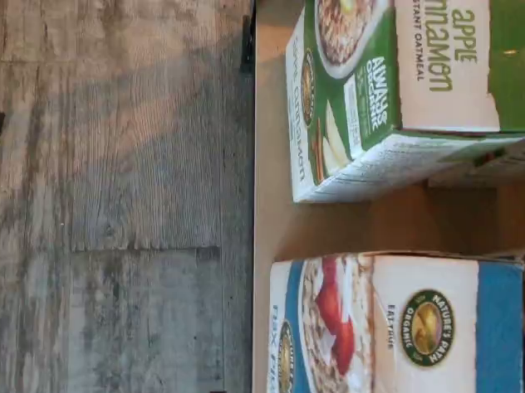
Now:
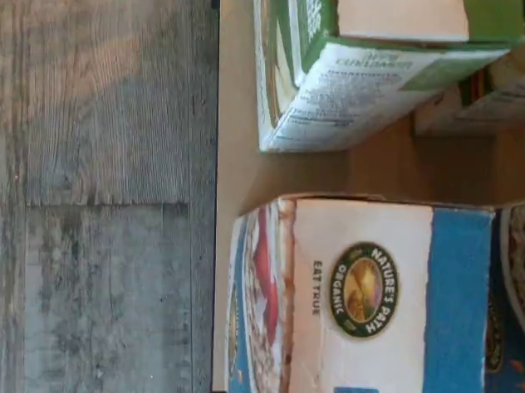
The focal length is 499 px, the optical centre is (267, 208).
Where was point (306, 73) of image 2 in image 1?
[365, 150]
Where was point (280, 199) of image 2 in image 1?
[360, 255]
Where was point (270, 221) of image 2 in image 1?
[343, 272]
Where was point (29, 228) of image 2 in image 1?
[73, 271]
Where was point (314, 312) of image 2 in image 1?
[389, 347]
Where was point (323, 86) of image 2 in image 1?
[376, 159]
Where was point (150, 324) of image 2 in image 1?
[185, 361]
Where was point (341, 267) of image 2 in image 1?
[409, 310]
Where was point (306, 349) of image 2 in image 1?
[384, 376]
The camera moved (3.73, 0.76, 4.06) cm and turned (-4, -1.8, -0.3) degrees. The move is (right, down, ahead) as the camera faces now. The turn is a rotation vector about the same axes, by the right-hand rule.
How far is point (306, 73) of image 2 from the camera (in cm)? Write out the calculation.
Same point in image 1: (365, 150)
Lens distortion: small
With the camera's turn undone = (365, 150) rotated by (4, 1.8, 0.3) degrees = (383, 114)
Parallax in x = 383 - 306 = 77 px
Pixels from centre = 383 - 267 = 116 px
Depth = (focal length * move right - pixels from centre * move ahead) / parallax = (499 * 3.73 - 116 * 4.06) / 77 = (1861.27 - 470.96) / 77 = 1390.31 / 77 = 18.1 cm
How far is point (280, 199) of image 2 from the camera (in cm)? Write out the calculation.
Same point in image 1: (360, 255)
Lens distortion: small
With the camera's turn undone = (360, 255) rotated by (4, 1.8, 0.3) degrees = (376, 221)
Parallax in x = 376 - 280 = 96 px
Pixels from centre = 376 - 267 = 109 px
Depth = (focal length * move right - pixels from centre * move ahead) / parallax = (499 * 3.73 - 109 * 4.06) / 96 = (1861.27 - 442.54) / 96 = 1418.73 / 96 = 14.8 cm
